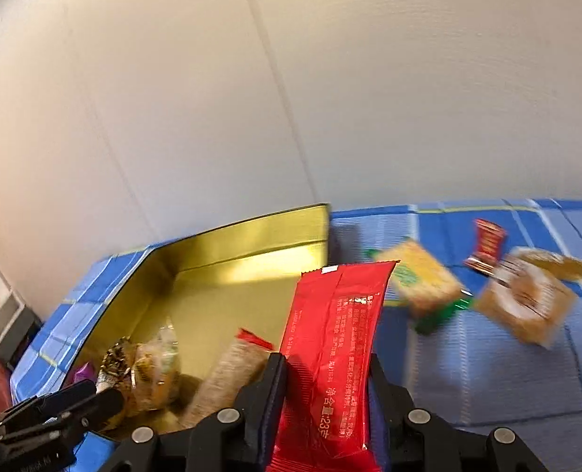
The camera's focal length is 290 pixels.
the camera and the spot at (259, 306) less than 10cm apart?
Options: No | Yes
No
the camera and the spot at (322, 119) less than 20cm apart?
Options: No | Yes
No
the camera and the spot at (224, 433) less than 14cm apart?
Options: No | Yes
Yes
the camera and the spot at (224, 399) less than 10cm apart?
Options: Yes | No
No
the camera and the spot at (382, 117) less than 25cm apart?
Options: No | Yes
No
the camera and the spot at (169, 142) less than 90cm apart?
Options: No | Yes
Yes
